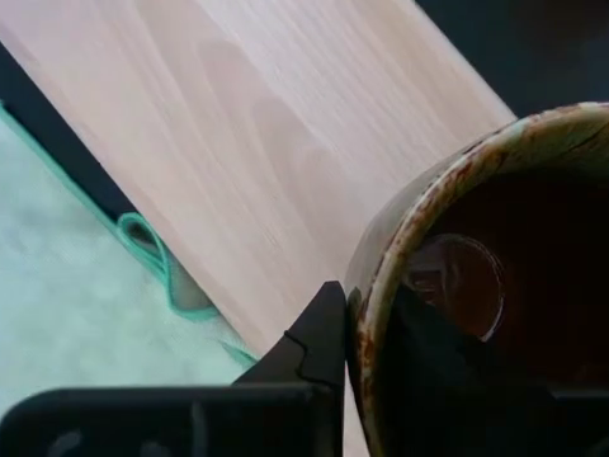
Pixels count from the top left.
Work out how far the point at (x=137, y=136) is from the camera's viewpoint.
~24.3 cm
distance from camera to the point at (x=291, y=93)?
~23.5 cm
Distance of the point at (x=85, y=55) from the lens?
~24.9 cm
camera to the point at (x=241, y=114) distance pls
~23.8 cm
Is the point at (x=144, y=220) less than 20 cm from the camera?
no
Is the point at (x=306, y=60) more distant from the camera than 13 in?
no
